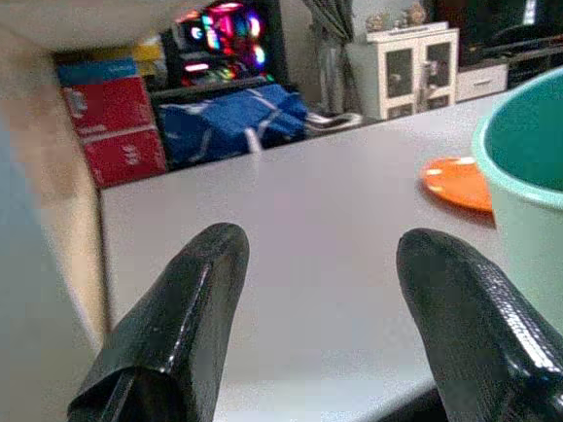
What's the z-distance of the spot at pixel (104, 216) from the camera? [cm]
about 63.2 cm
Which is at less depth: the spot at pixel (274, 409) or the spot at pixel (109, 268)?
the spot at pixel (274, 409)
what is the distance from camera to the spot at pixel (103, 257) minus the distance to the spot at pixel (364, 415)
[cm]
about 24.9 cm
How far does the spot at pixel (103, 257) sit from the spot at pixel (364, 415)? [cm]
about 37.4 cm
From this vantage point, how far off is the spot at pixel (88, 160)? [cm]
about 77.3 cm
Quick one: depth of the spot at pixel (273, 117)? [cm]
about 92.6 cm
